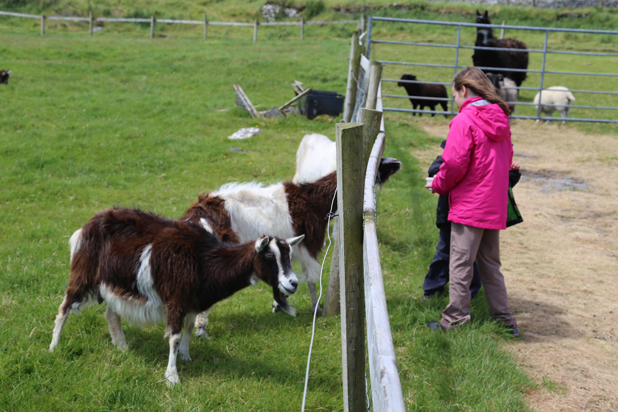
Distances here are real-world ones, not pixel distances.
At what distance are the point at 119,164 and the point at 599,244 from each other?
7.68 m

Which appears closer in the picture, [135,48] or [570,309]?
[570,309]

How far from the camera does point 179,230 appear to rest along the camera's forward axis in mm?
3697

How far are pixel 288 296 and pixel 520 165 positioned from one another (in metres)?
7.31

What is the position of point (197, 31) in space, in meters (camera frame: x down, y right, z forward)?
(-11.02, -7.01, 29.52)

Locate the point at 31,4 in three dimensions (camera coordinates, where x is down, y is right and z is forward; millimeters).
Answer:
(-14325, -19702, 33188)

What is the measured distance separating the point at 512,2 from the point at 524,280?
37724 millimetres

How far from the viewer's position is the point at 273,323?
422cm

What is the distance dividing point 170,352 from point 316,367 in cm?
107

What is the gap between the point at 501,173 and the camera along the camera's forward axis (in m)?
3.66

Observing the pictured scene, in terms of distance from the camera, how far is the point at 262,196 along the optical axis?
471cm

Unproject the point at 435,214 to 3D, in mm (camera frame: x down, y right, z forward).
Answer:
(124, 1778, 6547)

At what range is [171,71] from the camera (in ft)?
53.0

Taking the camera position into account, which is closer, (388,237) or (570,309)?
(570,309)

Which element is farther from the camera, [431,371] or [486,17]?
[486,17]

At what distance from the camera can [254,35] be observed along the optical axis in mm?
26688

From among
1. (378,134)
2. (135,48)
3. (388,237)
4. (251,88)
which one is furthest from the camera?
(135,48)

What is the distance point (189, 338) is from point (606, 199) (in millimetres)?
7139

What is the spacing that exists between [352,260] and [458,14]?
35.6 metres

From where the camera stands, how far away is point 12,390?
2980mm

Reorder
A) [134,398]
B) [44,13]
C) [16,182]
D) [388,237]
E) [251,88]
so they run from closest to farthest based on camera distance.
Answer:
[134,398]
[388,237]
[16,182]
[251,88]
[44,13]

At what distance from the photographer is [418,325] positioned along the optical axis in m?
4.11

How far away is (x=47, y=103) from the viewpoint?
11.8 meters
